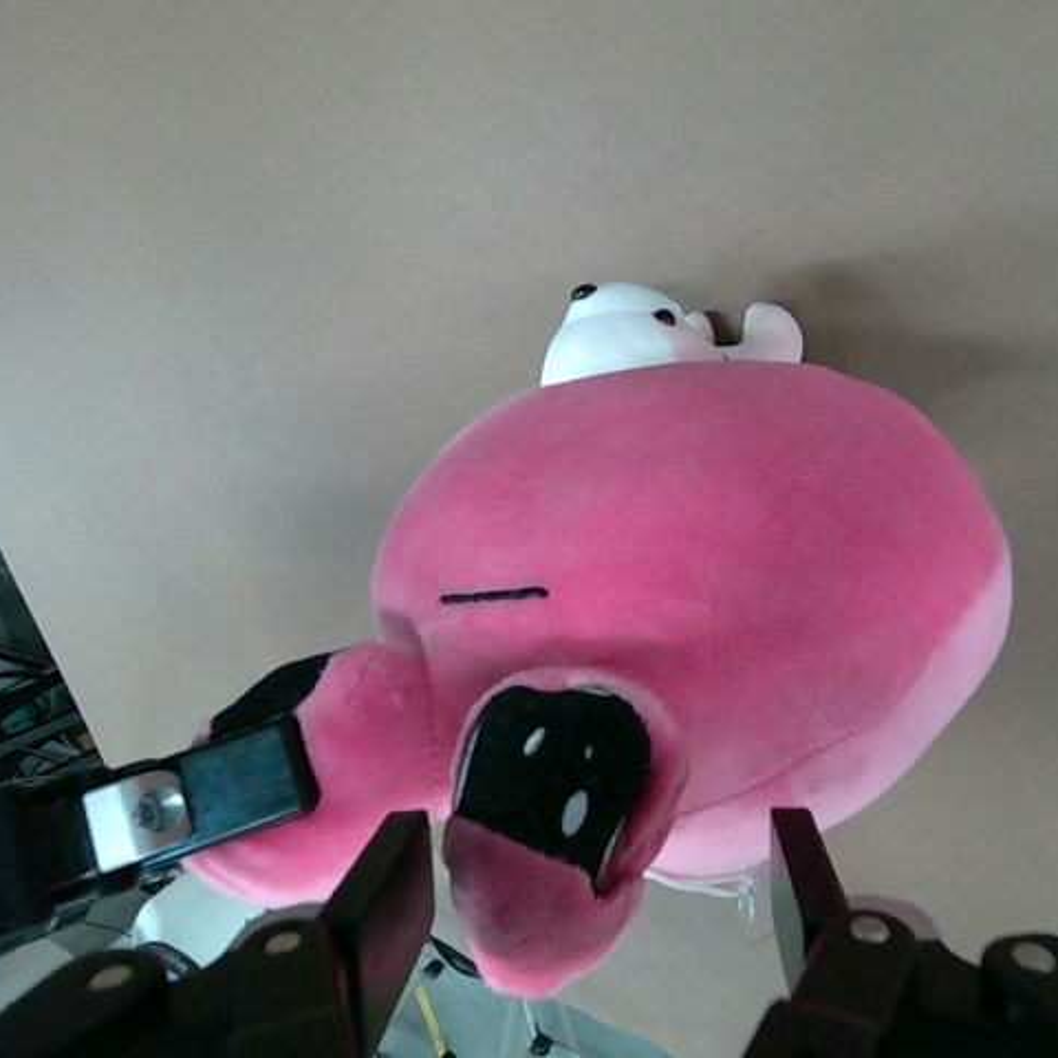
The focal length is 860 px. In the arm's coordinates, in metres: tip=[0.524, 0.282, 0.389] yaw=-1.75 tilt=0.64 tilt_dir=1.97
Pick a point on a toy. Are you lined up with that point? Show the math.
Toy: pixel (686, 596)
Spot straight below the gripper: (599, 842)
Offset right in the picture ≈ -0.024 m (measured parallel to the ground, though from here the point appears right of the landing spot)
Offset up in the picture ≈ 0.009 m
Picture right, in the arm's axes = (cos(yaw), sin(yaw)) = (cos(-1.75), sin(-1.75)) = (-0.178, -0.984)
Picture up, in the arm's axes = (-sin(yaw), cos(yaw)) = (0.984, -0.178)
Move = offset right · picture right + offset up · picture up = -0.024 · (-0.178, -0.984) + 0.009 · (0.984, -0.178) = (0.013, 0.022) m
Target = tip + move = (0.524, 0.282) + (0.013, 0.022) = (0.537, 0.304) m
Distance to move = √(0.013² + 0.022²) = 0.026 m
Lined up (within 0.02 m)? 0.026 ≥ 0.02, so no
